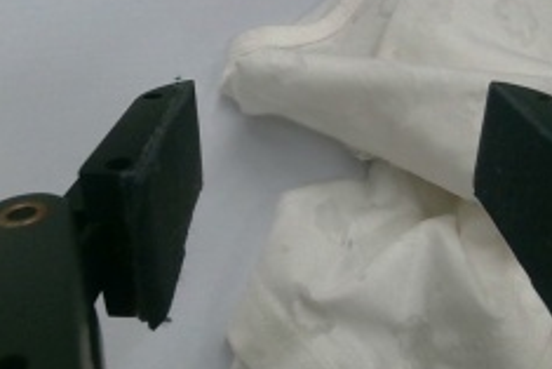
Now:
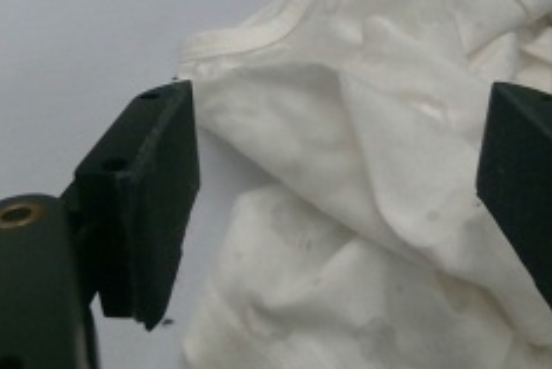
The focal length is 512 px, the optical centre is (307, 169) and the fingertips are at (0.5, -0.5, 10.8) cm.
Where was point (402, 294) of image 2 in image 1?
[441, 293]
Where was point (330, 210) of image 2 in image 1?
[374, 209]
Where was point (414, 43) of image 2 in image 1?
[454, 47]
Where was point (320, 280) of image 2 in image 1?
[364, 276]
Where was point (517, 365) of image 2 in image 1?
out of view
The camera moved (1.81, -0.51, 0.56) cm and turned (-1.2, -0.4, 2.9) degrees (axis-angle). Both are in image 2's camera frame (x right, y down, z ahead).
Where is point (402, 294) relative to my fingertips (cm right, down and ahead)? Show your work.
Match in image 1: (441, 293)
Lens distortion: small
With the camera's turn undone = (441, 293) rotated by (1.2, 0.4, -2.9) degrees = (450, 275)
Parallax in x = 450 - 402 = 48 px
Pixels from centre = 450 - 307 = 143 px
Depth = (focal length * move right - pixels from centre * move ahead) / parallax = (512 * 1.81 - 143 * 0.56) / 48 = (926.72 - 80.08) / 48 = 846.64 / 48 = 17.6 cm
Right of the camera = (x - centre x) * depth / focal length = (402 - 307) * 17.6 / 512 = 3.3 cm
Down from the camera = (y - centre y) * depth / focal length = (294 - 169) * 17.6 / 512 = 4.3 cm
From the fingertips = (right, down, depth) - fingertips = (3.3, 4.3, 17.6) - (0.5, -0.5, 10.8) = (2.8, 4.8, 6.8) cm
Would the fingertips close on that exact spot? no
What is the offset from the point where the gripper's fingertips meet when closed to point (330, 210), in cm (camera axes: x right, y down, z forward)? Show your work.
Match in image 1: (374, 209)
Lens distortion: small
With the camera's turn undone = (374, 209) rotated by (1.2, 0.4, -2.9) degrees = (379, 195)
Parallax in x = 379 - 330 = 49 px
Pixels from centre = 379 - 307 = 72 px
Depth = (focal length * move right - pixels from centre * move ahead) / parallax = (512 * 1.81 - 72 * 0.56) / 49 = (926.72 - 40.32) / 49 = 886.4 / 49 = 18.1 cm
Right of the camera = (x - centre x) * depth / focal length = (330 - 307) * 18.1 / 512 = 0.8 cm
Down from the camera = (y - centre y) * depth / focal length = (210 - 169) * 18.1 / 512 = 1.4 cm
From the fingertips = (right, down, depth) - fingertips = (0.8, 1.4, 18.1) - (0.5, -0.5, 10.8) = (0.3, 1.9, 7.3) cm
Would the fingertips close on that exact spot? no
